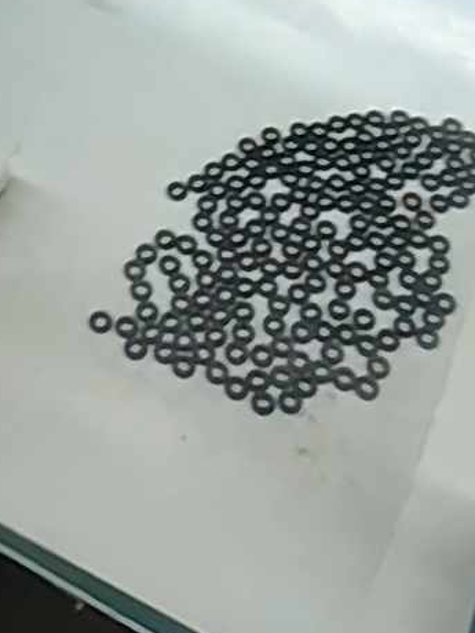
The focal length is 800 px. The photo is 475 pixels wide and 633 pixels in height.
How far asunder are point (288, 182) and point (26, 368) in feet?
0.510

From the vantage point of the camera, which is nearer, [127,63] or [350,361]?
[350,361]

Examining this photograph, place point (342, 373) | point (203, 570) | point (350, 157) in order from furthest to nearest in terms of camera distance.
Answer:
point (350, 157), point (342, 373), point (203, 570)

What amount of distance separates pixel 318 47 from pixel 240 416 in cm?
21.0

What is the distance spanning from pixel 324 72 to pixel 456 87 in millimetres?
71

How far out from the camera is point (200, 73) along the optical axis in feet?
1.352

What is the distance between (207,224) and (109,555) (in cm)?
15.1

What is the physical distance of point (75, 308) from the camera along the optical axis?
1.164 feet

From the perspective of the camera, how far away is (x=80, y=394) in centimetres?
34.2

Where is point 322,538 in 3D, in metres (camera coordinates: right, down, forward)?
(0.032, 0.085, 0.334)

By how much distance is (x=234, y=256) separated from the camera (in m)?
0.377

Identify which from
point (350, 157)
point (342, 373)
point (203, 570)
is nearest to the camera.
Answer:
point (203, 570)

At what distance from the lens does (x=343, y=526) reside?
1.104 ft

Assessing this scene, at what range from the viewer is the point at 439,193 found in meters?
0.404

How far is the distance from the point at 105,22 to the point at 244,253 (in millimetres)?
155

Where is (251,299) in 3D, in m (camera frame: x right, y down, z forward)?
(0.006, -0.008, 0.370)

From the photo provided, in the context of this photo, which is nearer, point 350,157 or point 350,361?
point 350,361

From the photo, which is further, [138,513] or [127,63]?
[127,63]

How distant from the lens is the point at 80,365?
1.134 ft

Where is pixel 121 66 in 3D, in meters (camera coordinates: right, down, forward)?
(-0.061, -0.132, 0.407)

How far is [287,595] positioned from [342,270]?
0.462 ft

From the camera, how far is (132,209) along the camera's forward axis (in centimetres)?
37.8

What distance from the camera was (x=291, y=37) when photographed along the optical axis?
428 millimetres
